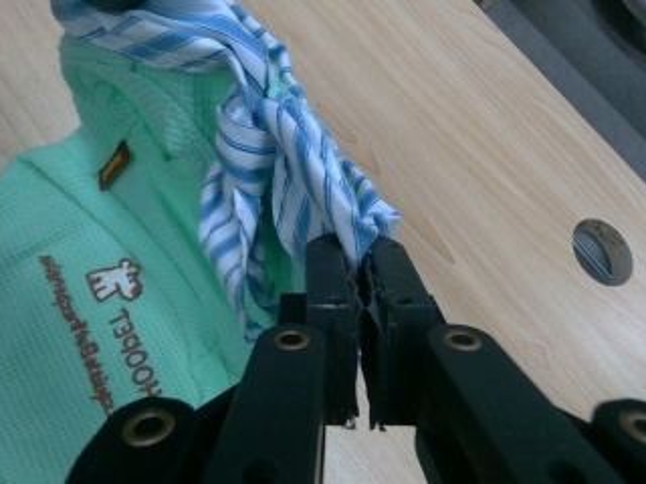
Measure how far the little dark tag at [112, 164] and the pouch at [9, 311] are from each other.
0.08 meters
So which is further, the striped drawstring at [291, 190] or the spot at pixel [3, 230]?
the spot at pixel [3, 230]
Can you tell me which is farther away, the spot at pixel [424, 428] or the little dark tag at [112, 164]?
the little dark tag at [112, 164]
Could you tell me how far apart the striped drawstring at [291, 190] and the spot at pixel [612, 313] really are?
0.27 meters
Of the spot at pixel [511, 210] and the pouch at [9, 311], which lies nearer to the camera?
the pouch at [9, 311]
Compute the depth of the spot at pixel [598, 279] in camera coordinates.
0.29 meters
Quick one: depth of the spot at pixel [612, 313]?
0.28 meters
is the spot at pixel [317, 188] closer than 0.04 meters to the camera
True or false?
false
